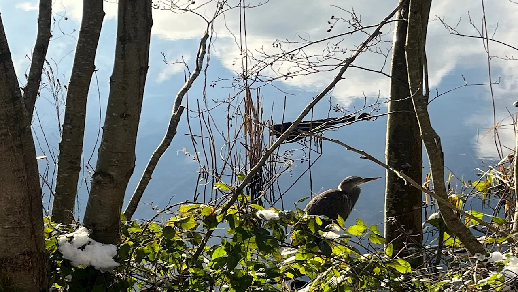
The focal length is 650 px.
Q1. depth of the slender tree trunk at <168, 132>
A) 354 centimetres
B) 85 centimetres
C) 720 centimetres
D) 174 centimetres
A1. A) 354 centimetres

Q2. Judging from the image, how far is point <39, 54> from the slender tree trunk at <168, 132>?
A) 77 centimetres
B) 19 centimetres
C) 31 centimetres
D) 48 centimetres
A2. A) 77 centimetres

Q3. For this photo, is point <39, 54> or point <116, 211> closer to the camera?
A) point <39, 54>
B) point <116, 211>
A3. B) point <116, 211>

